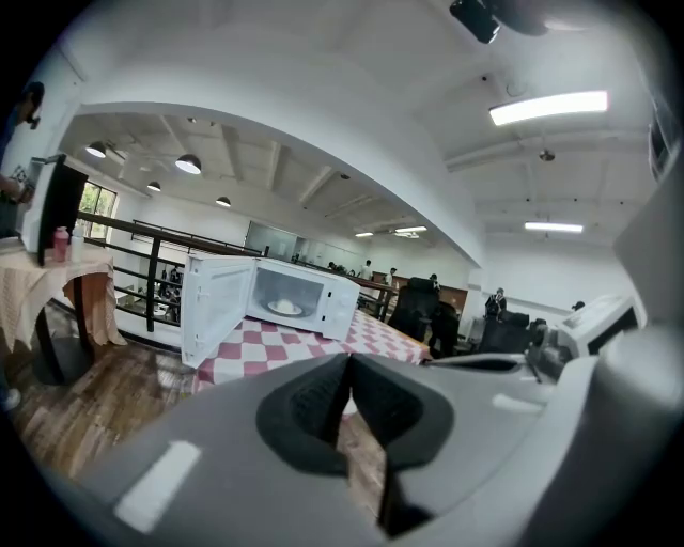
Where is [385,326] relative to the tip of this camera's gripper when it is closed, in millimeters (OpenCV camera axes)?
(268, 310, 927)

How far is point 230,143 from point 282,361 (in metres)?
4.926

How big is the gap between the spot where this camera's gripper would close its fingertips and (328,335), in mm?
577

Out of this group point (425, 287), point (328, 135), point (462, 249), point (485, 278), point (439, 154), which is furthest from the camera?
point (485, 278)

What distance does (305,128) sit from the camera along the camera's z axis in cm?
129.8

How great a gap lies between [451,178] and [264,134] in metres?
3.391

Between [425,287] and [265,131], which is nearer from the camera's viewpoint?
[265,131]

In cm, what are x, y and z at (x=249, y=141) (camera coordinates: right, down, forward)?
(-228.6, -317.1, 291.6)

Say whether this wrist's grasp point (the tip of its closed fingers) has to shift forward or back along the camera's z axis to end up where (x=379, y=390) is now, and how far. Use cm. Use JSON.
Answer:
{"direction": "back", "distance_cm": 3.3}

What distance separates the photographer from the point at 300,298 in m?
0.668

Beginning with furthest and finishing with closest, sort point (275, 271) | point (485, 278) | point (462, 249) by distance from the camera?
point (485, 278) > point (462, 249) > point (275, 271)

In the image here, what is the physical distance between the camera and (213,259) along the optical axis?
0.297 m

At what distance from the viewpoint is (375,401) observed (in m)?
0.078

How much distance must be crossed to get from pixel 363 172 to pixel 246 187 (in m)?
4.824

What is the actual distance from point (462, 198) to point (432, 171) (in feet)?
4.122

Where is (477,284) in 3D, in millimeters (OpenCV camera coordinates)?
(3917, 361, 3962)

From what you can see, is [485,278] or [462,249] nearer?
[462,249]

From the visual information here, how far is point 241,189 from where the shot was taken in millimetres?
4478

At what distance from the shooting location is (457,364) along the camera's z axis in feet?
0.449

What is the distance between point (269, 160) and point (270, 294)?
4726mm

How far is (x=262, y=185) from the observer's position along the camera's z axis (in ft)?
15.670

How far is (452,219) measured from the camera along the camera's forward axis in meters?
2.767

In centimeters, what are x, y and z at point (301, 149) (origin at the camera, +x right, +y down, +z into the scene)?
(-45.0, -131.5, 143.7)

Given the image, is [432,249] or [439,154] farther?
[432,249]

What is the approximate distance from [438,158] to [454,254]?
10.372ft

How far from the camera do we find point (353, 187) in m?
4.377

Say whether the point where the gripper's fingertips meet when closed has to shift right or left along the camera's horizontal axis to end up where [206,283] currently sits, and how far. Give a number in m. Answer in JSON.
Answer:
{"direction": "left", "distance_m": 0.306}
